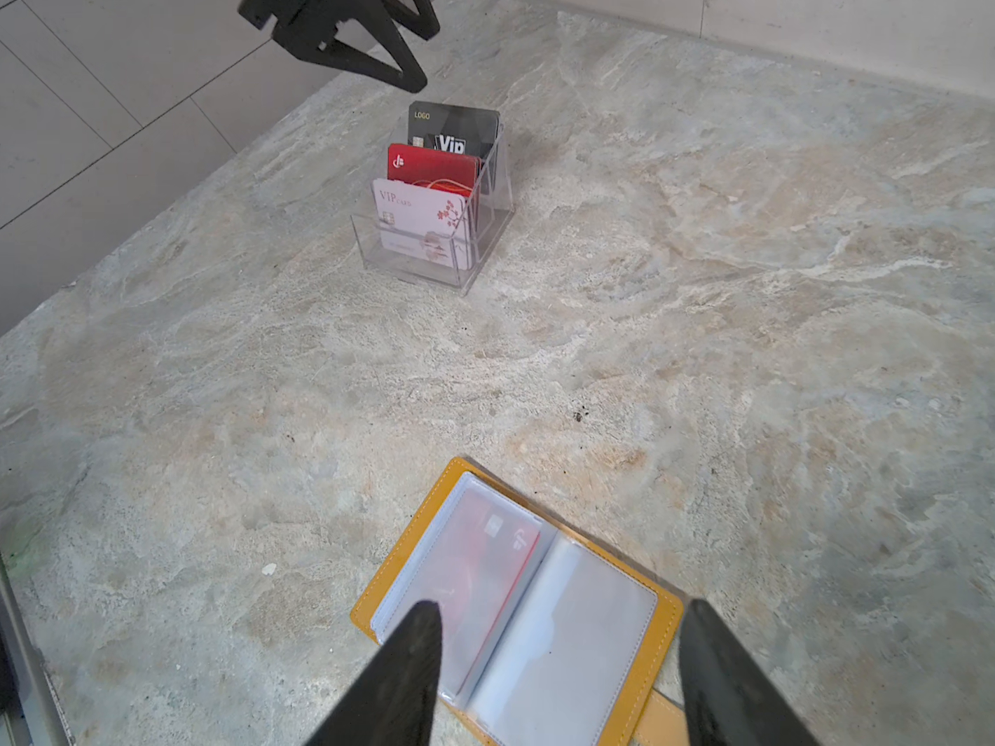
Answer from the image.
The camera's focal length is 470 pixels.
Q: Taking the card holder near (579, 632) as the fixed target, in which direction, right or left, must the white card near (420, 218) travel within the frame?
A: right
Q: Can you confirm whether the red credit card near (485, 561) is to the right of the gripper? Yes or no?
A: no
Q: Assuming the white card near (420, 218) stays put, should the red credit card near (485, 561) be carried down or up in the picture to reach it?
A: up
Q: Does moving the card holder near (579, 632) to where the white card near (420, 218) is mean moving it farther from the camera or closer to the camera?
A: farther
Q: Would the fingertips move past the red credit card near (485, 561) with the gripper advancing 0.07 m? Yes or no?
A: no
Q: To be placed on the white card near (420, 218), does the card holder near (579, 632) have to go down or up in the frame?
A: up
